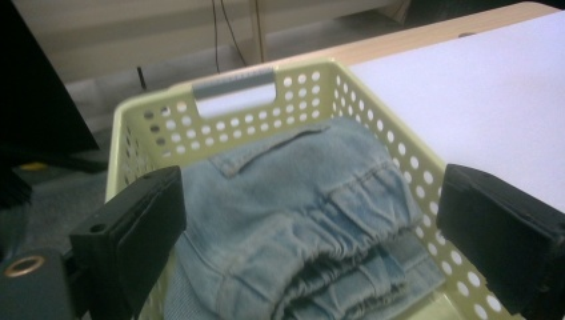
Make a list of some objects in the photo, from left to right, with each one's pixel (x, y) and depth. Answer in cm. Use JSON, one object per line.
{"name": "green plastic laundry basket", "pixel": [152, 131], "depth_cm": 27.3}
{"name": "blue denim garment", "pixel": [275, 222], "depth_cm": 19.4}

